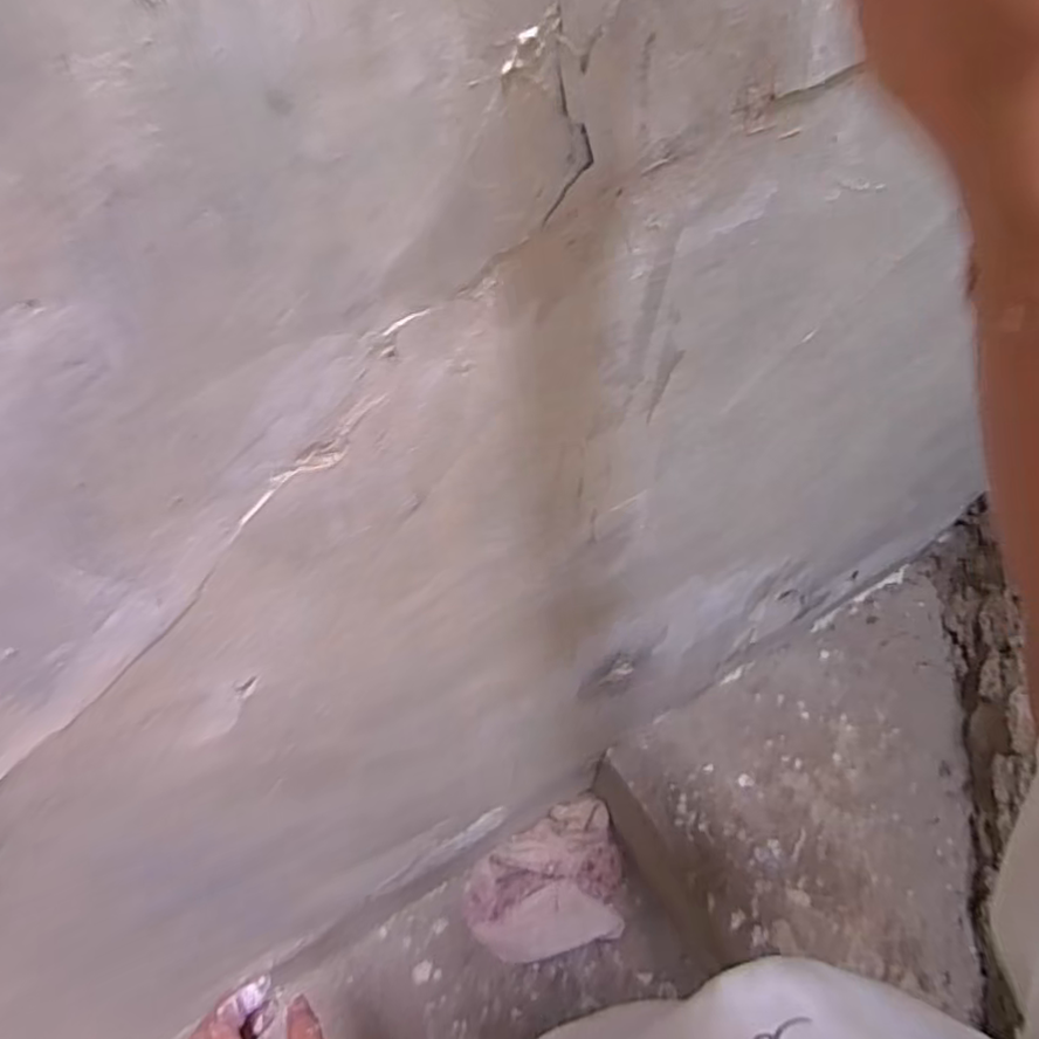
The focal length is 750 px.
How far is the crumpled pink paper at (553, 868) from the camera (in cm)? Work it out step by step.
Edges: (463, 907), (621, 860)
True size ≈ 25.9 cm
Apparent size = √((621 − 463)² + (907 − 860)²) = 165 px
Depth = focal length × true size ÷ apparent size = 750 × 25.9 ÷ 165 = 117.7 cm
